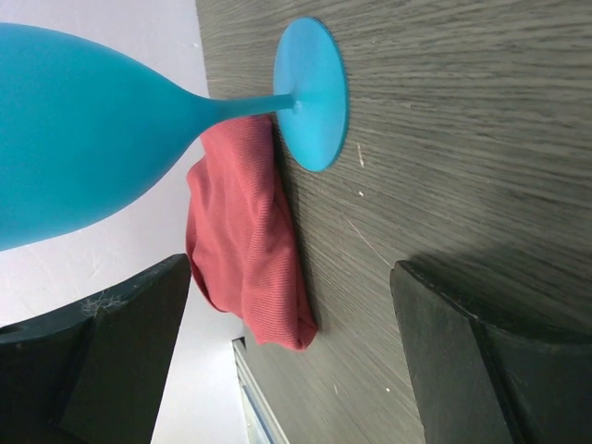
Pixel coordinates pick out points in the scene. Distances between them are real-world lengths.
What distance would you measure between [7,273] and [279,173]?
13.36 inches

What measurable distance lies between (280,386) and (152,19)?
39.4 cm

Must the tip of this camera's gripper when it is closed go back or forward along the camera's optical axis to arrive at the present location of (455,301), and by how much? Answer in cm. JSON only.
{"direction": "back", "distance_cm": 5.1}

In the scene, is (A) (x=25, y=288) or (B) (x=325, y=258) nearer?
(B) (x=325, y=258)

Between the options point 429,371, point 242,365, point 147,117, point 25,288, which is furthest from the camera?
point 242,365

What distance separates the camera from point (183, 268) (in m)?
0.142

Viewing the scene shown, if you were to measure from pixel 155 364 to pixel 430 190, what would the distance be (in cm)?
10.9

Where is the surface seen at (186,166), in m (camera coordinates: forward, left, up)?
(0.425, 0.129, 0.067)

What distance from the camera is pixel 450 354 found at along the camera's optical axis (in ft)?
0.313

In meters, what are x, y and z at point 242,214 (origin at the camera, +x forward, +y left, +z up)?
(0.258, 0.038, 0.007)

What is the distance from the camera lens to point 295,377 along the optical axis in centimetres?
32.0

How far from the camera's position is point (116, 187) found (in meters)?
0.135

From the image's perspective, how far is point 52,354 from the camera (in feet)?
0.215

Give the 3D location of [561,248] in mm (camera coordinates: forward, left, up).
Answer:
(92, -68, -6)

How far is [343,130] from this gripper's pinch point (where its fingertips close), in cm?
6.5

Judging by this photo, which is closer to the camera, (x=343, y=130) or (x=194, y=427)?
(x=343, y=130)

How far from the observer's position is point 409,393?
16.8cm

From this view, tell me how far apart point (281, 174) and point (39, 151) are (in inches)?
5.72

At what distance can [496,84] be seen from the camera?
97 millimetres

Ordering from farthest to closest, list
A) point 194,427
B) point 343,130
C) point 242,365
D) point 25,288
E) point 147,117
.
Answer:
point 194,427 → point 242,365 → point 25,288 → point 343,130 → point 147,117

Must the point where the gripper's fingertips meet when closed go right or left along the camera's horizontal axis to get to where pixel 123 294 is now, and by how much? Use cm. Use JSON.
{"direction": "left", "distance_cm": 4.6}

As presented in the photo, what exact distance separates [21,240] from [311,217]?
14.0 centimetres

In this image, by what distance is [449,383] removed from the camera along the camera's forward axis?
0.097 meters

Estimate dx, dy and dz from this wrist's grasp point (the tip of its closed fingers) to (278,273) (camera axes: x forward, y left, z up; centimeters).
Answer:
(8.0, 0.9, -1.4)

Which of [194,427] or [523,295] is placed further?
[194,427]

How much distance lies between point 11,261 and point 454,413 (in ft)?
1.466

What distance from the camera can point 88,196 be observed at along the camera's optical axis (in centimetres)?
13.0
